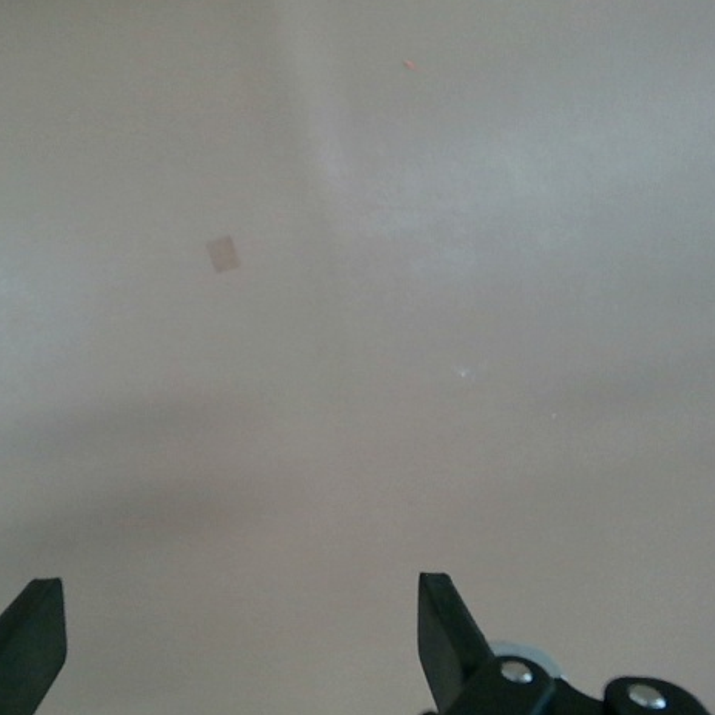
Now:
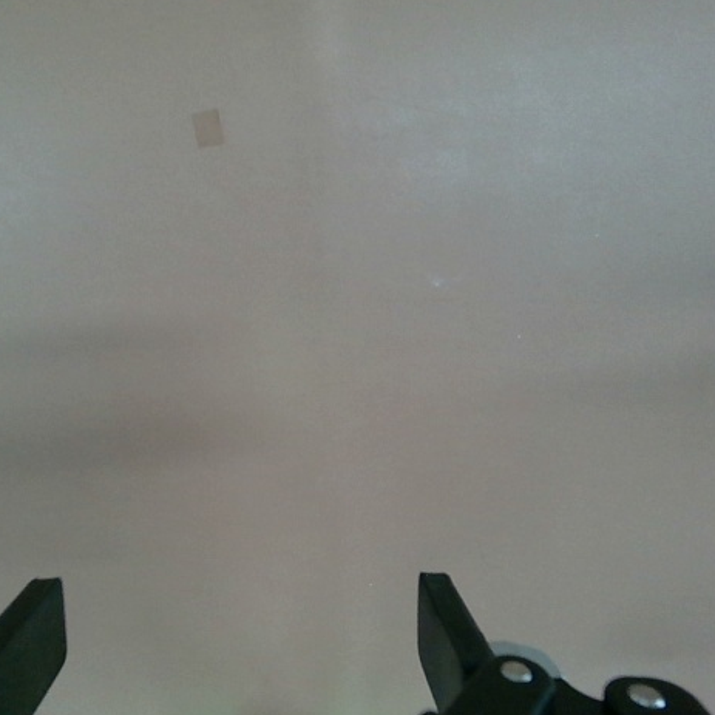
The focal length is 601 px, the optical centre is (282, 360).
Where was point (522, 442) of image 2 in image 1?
[574, 522]
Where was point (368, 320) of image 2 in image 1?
[399, 417]
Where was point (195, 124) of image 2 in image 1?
[210, 251]
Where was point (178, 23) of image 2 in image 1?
[186, 164]
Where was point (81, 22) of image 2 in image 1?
[96, 174]
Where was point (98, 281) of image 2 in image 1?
[131, 410]
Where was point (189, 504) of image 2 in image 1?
[241, 622]
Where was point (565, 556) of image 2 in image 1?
[641, 639]
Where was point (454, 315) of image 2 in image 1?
[485, 403]
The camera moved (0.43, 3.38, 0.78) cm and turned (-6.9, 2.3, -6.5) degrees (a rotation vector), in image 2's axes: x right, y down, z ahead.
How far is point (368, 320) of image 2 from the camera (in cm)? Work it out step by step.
Same point in image 1: (399, 417)
Lens distortion: small
Without the rotation = (399, 417) rotated by (6.9, -2.3, 6.5) degrees = (371, 356)
Disparity in y = 356 - 320 = 36 px
Pixels from centre = 356 - 360 = -4 px
Depth = (focal length · move down - pixels from centre · move ahead) / disparity = (601 · 3.38 - (-4) · 0.78) / 36 = (2031.38 - (-3.12)) / 36 = 2034.5 / 36 = 56.5 cm
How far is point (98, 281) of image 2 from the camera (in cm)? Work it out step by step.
Same point in image 1: (131, 410)
Lens distortion: small
Without the rotation = (131, 410) rotated by (6.9, -2.3, 6.5) degrees = (105, 319)
Disparity in y = 319 - 281 = 38 px
Pixels from centre = 319 - 360 = -41 px
Depth = (focal length · move down - pixels from centre · move ahead) / disparity = (601 · 3.38 - (-41) · 0.78) / 38 = (2031.38 - (-31.98)) / 38 = 2063.36 / 38 = 54.3 cm
